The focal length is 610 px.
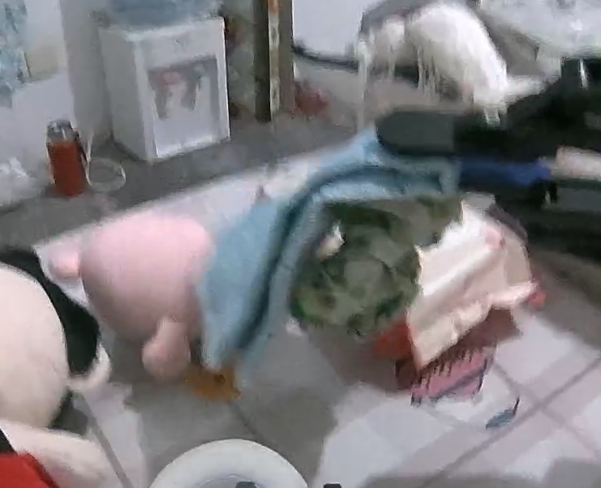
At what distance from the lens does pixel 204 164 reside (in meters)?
1.642

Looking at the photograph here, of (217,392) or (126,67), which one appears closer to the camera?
(217,392)

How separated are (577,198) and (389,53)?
33.5 cm

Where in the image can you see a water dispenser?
(160,48)

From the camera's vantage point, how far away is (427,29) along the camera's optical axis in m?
0.476

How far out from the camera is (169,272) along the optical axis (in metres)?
0.315

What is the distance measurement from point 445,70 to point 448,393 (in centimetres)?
25.2

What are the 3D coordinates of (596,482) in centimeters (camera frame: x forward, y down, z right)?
(27.5, 11.7, 15.4)

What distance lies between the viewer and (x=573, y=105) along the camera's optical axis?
17.7cm

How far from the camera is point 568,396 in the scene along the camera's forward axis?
0.329 metres

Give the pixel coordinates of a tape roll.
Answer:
(225, 485)

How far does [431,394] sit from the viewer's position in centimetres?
32.9

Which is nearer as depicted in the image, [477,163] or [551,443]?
[477,163]

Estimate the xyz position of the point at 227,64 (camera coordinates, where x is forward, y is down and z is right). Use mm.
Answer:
(1807, -545, -214)

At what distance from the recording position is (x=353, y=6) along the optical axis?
1.990 m

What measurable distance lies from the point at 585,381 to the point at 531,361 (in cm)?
3.6

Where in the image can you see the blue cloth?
(258, 267)

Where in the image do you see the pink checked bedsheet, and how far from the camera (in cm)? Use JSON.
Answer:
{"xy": [566, 437], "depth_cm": 30.3}

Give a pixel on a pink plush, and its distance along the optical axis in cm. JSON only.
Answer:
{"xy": [152, 283], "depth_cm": 31.7}

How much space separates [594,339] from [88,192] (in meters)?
1.392

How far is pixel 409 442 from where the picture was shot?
0.989 feet

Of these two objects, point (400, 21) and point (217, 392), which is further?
point (400, 21)
